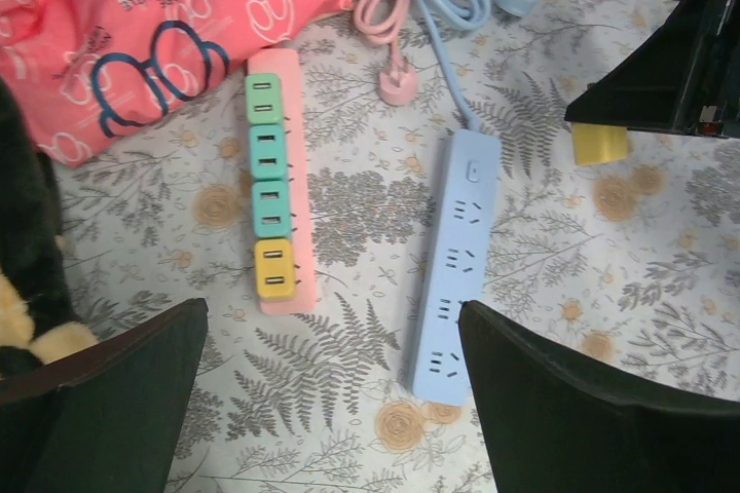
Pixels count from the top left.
Input: Suppose two copies of the flowered table cover seen at (633, 254) slid sideways at the same speed in opposite directions. Which way, right or left, is the one that exits the photo first going?
Output: Right
Input: If you extend the line from the pale blue power strip seen at (470, 179) through the pink power strip seen at (275, 61) beyond the pink power strip seen at (275, 61), does it keep heading left or right horizontally?
Output: Left
Input: If the pale blue power strip seen at (470, 179) should be pushed toward the yellow plug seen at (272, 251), do the fingers go on its left or right side in the camera image?
Output: Right
Input: If you kept only the pixel columns with index above width / 2, would the part of the flowered table cover seen at (633, 254) still be visible?
Output: Yes
